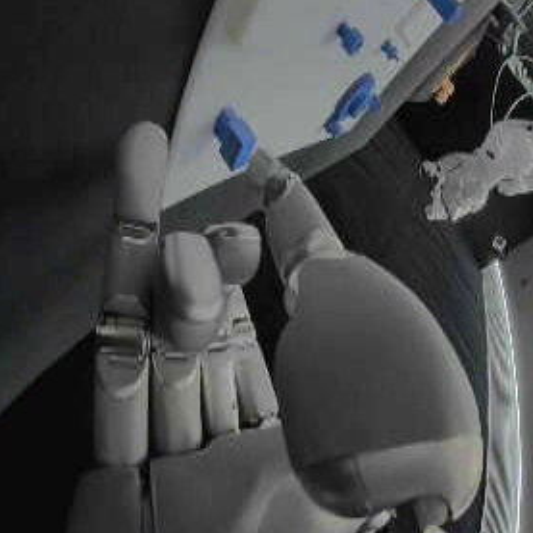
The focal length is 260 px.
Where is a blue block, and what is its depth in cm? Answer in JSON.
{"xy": [235, 139], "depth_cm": 14.5}
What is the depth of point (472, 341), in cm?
174.7
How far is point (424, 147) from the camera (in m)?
2.43
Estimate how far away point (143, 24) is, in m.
0.07
